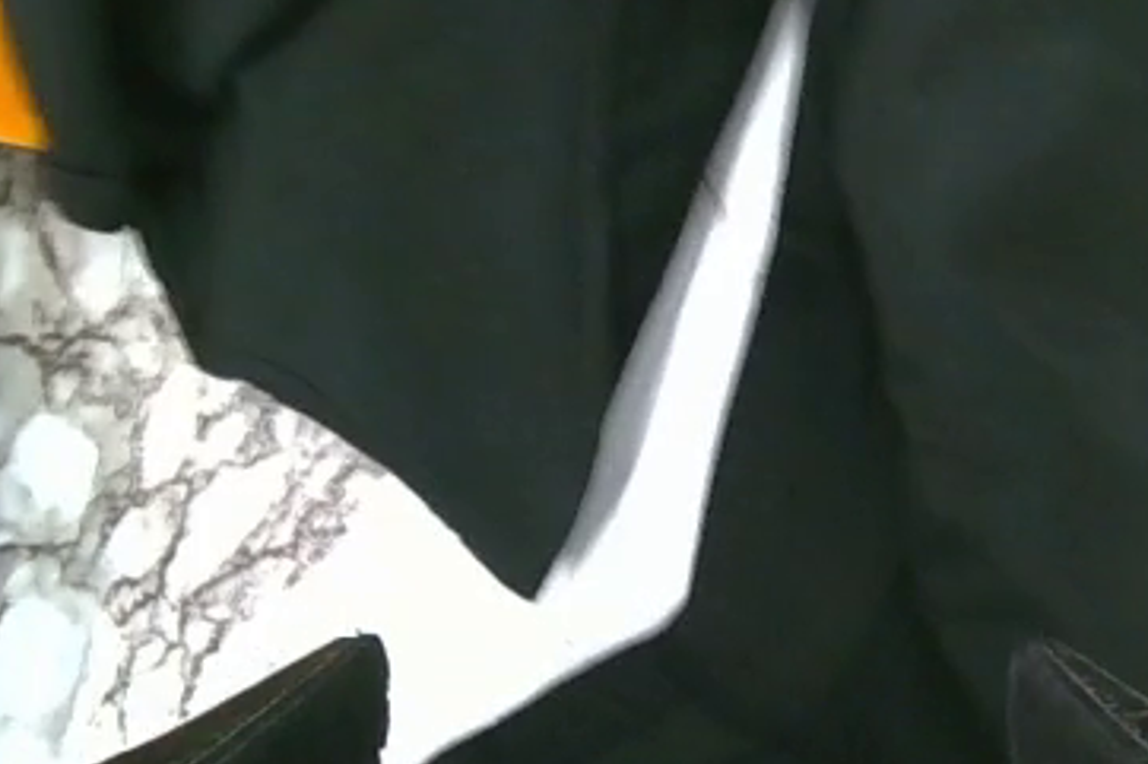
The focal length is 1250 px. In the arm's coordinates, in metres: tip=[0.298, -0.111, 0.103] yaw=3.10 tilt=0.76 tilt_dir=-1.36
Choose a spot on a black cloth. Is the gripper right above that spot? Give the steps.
Black cloth: at (382, 20)
Spot straight below the gripper: (817, 554)
Offset right in the picture ≈ -0.078 m
Offset up in the picture ≈ 0.097 m
Picture right, in the arm's axes = (cos(yaw), sin(yaw)) = (cos(3.10), sin(3.10)) = (-0.999, 0.042)
Picture up, in the arm's axes = (-sin(yaw), cos(yaw)) = (-0.042, -0.999)
Move = offset right × picture right + offset up × picture up = -0.078 × (-0.999, 0.042) + 0.097 × (-0.042, -0.999) = (0.074, -0.100) m
Target = tip + move = (0.298, -0.111) + (0.074, -0.100) = (0.372, -0.211) m
Distance to move = √(0.074² + (-0.100)²) = 0.124 m
Lined up (within 0.02 m)? 0.124 ≥ 0.02, so no
